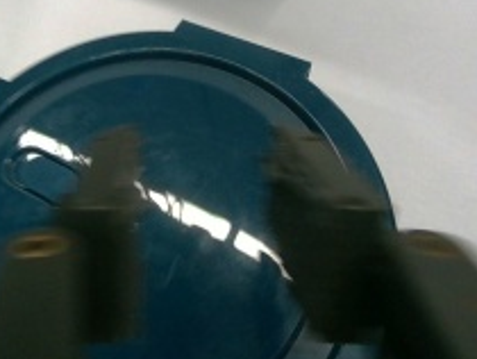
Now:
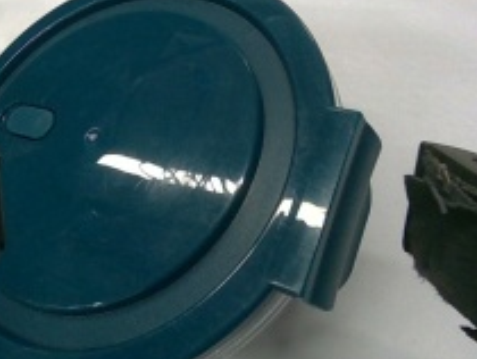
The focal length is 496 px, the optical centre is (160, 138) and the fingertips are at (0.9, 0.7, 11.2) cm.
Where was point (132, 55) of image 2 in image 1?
[179, 133]
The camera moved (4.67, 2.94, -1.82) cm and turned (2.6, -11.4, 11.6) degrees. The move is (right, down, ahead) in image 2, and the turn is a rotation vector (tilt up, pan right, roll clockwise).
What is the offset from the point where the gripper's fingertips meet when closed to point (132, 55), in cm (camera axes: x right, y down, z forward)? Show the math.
Match in image 1: (179, 133)
Lens distortion: small
With the camera's turn undone = (179, 133) rotated by (-2.6, 11.4, -11.6) degrees = (280, 142)
Disparity in x = 280 − 132 = 148 px
Pixels from centre = 280 − 160 = 120 px
Depth = (focal length × move right − pixels from centre × move ahead) / disparity = (496 × 4.67 − 120 × (-1.82)) / 148 = (2316.32 − (-218.4)) / 148 = 2534.72 / 148 = 17.1 cm
Right of the camera = (x − centre x) × depth / focal length = (132 − 160) × 17.1 / 496 = -1.0 cm
Down from the camera = (y − centre y) × depth / focal length = (55 − 138) × 17.1 / 496 = -2.9 cm
Offset = (right, down, depth) − fingertips = (-1.0, -2.9, 17.1) − (0.9, 0.7, 11.2) = (-1.9, -3.6, 5.9) cm
Between the fingers? no
